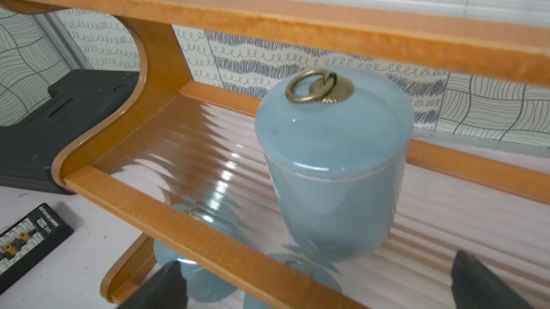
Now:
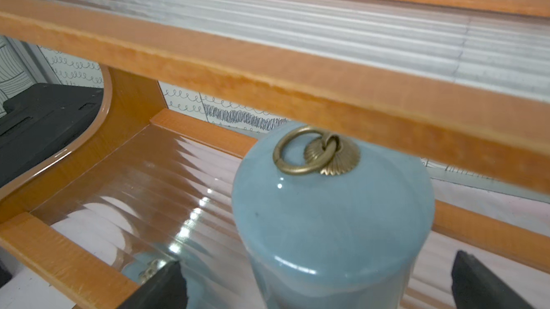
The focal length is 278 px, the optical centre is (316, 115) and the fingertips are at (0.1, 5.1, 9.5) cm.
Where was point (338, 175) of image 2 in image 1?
[336, 102]
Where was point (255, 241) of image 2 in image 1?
[275, 152]
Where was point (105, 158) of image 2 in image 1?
[145, 123]
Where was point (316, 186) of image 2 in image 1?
[319, 111]
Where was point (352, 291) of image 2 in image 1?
[347, 180]
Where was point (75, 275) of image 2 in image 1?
[133, 208]
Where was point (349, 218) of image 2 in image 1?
[345, 131]
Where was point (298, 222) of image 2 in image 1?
[307, 135]
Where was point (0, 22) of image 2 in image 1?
out of view
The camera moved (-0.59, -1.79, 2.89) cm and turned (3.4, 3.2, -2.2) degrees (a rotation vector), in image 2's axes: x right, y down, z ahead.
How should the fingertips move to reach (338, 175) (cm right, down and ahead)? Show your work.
Match in image 1: (336, 102)
Lens distortion: small, but non-square pixels can throw off triangulation
Depth ~ 10.1 cm
Right of the camera ~ 0.8 cm
Down from the camera ~ 2.0 cm
From the fingertips = (right, down, depth) - fingertips = (0.8, 2.0, 10.1) - (0.1, 5.1, 9.5) = (0.7, -3.1, 0.6) cm
Would closing now pinch that exact spot? no
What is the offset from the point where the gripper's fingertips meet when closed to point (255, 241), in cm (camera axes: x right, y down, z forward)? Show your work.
Match in image 1: (275, 152)
Lens distortion: small
Without the rotation = (275, 152) rotated by (-3.4, -3.2, 2.2) degrees = (257, 167)
Disparity in y = 167 - 241 = -74 px
Pixels from centre = 167 - 115 = 52 px
Depth = (focal length * move down - pixels from centre * move ahead) / disparity = (278 * (-1.79) - 52 * 2.89) / (-74) = (-497.62 - 150.28) / (-74) = -647.9 / (-74) = 8.8 cm
Right of the camera ~ -1.9 cm
Down from the camera ~ 3.7 cm
From the fingertips = (right, down, depth) - fingertips = (-1.9, 3.7, 8.8) - (0.1, 5.1, 9.5) = (-2.0, -1.4, -0.7) cm
Would closing now pinch that exact spot? maybe
